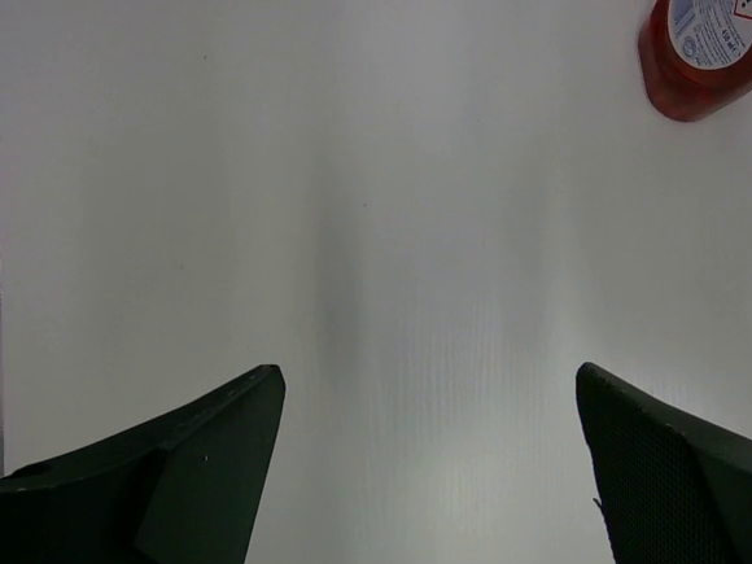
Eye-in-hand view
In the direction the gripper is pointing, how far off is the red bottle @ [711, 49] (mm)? About 206 mm along the axis.
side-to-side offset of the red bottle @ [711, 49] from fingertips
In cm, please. 15.5 cm to the right, more or less.
